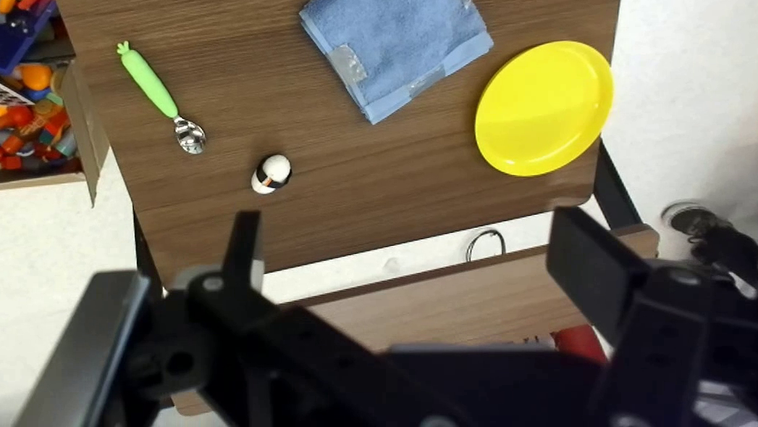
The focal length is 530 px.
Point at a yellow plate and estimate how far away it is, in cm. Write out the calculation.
Position in the image: (544, 108)
Edge pixels: (485, 160), (604, 56)
Apparent size = √((604 - 485)² + (160 - 56)²) = 158 px
Actual size ≈ 18.5 cm
Depth = focal length × actual size / apparent size = 530 × 18.5 / 158 = 62.1 cm
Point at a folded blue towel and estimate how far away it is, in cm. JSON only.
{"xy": [399, 22], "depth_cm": 56.7}
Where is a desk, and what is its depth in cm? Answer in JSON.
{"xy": [244, 64], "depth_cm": 59.7}
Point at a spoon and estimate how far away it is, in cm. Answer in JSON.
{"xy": [149, 83], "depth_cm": 56.1}
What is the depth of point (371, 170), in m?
0.691
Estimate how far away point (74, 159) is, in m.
1.285
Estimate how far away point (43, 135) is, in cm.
126.0
